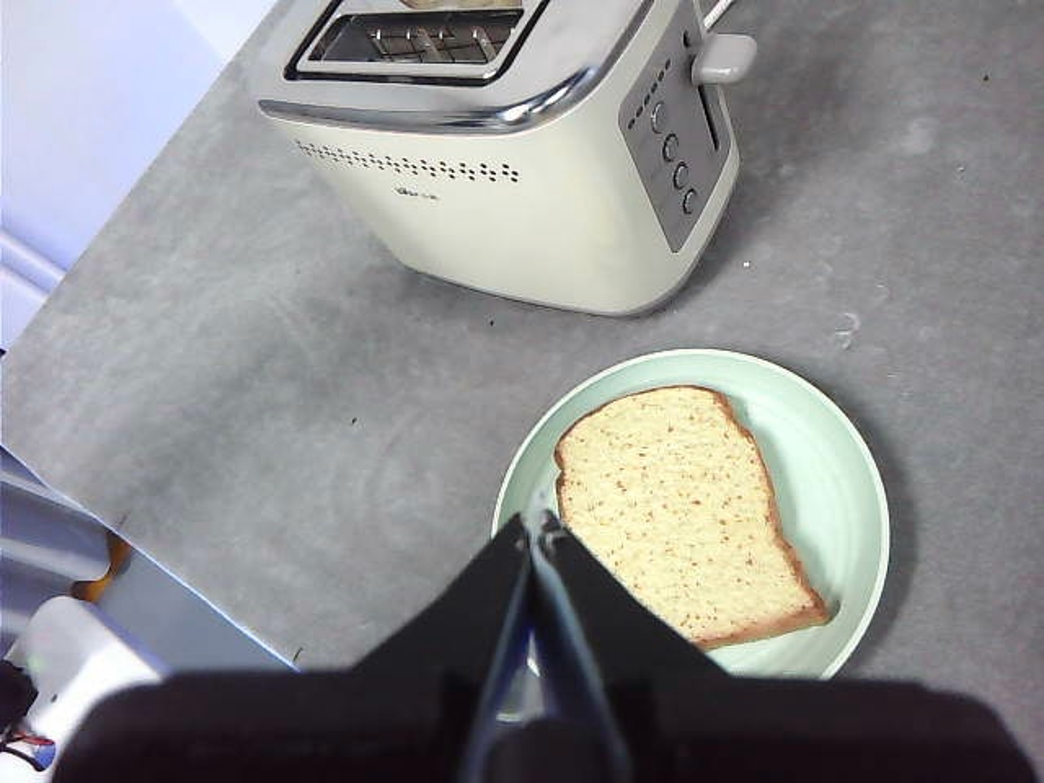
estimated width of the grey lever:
2.9 cm.
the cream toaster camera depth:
36.4 cm.
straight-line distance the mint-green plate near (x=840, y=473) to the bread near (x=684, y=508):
7.9 cm.
